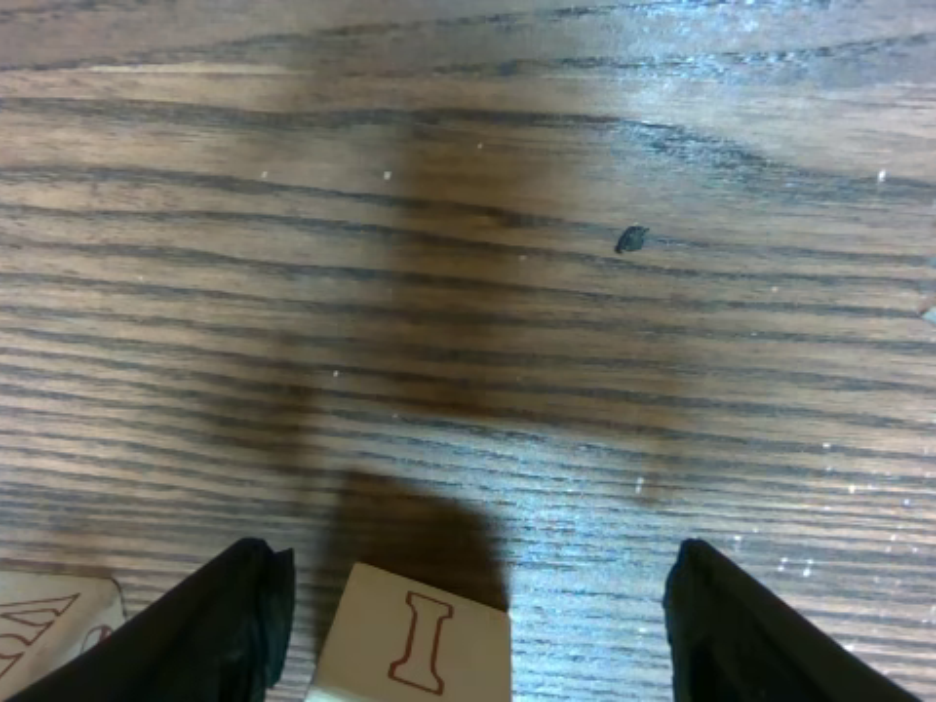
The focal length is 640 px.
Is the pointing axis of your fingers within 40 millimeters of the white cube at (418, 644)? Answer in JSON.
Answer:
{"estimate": true}
